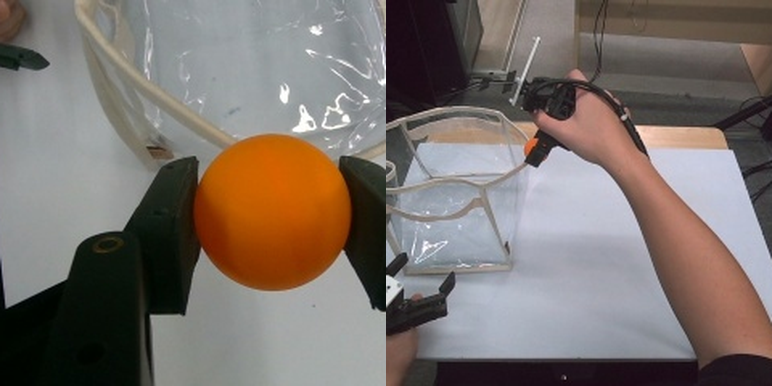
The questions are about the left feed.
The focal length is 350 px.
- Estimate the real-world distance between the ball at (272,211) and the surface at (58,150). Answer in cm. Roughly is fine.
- Best guess: 32 cm.
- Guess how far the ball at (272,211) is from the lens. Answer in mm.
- The depth is 86 mm.
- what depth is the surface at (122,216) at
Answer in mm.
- The depth is 343 mm.
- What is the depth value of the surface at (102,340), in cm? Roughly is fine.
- Somewhere near 5 cm.
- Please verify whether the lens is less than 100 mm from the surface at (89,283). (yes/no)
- Yes
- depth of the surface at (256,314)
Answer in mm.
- Around 310 mm.
